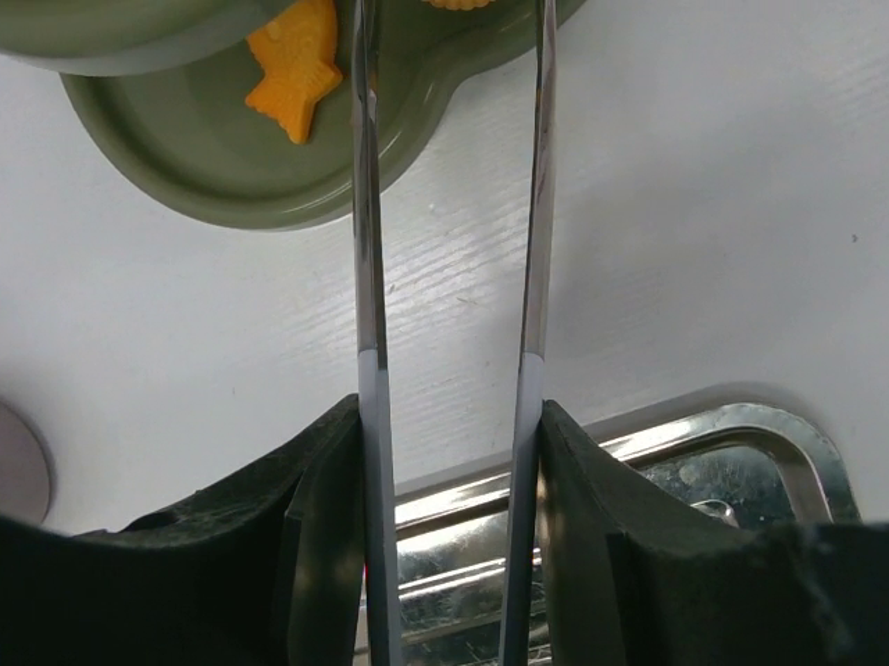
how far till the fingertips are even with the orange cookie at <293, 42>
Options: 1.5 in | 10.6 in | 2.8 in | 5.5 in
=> 5.5 in
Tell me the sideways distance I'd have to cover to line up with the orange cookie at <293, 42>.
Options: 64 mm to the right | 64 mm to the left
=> 64 mm to the left
